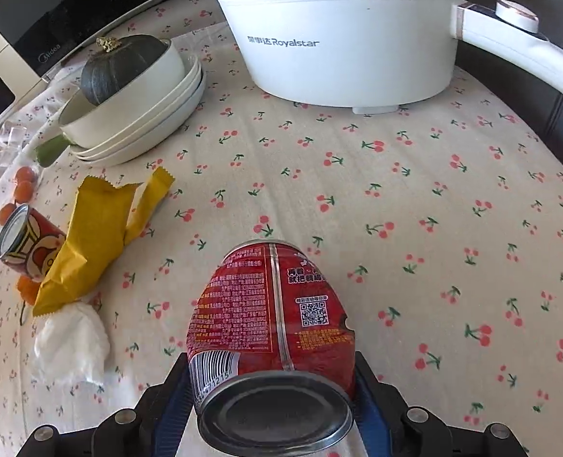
1. What depth would a depth sensor at the camera report for the spot at (x=324, y=113), in cm? Round it. Write numbers in words.
twenty-five centimetres
2. What depth would a depth sensor at the camera report for the round table seen at (x=488, y=213), in cm? Round it. Write numbers in words.
seventeen centimetres
3. What depth would a depth sensor at the camera report for the upright milk can seen at (x=28, y=247), in cm? Round it. Write numbers in words.
sixteen centimetres
4. What depth would a depth sensor at the camera report for the dented red can seen at (x=270, y=324), in cm? Round it. Write numbers in words.
eleven centimetres
5. What depth would a depth sensor at the camera report for the spot at (x=183, y=295), in cm? Round it. Write numbers in words.
eighteen centimetres
6. What depth would a depth sensor at the camera report for the spot at (x=337, y=423), in cm? Round it. Write numbers in words.
nine centimetres
7. The spot at (x=278, y=168) or the spot at (x=337, y=368): which one is farther away from the camera?
the spot at (x=278, y=168)
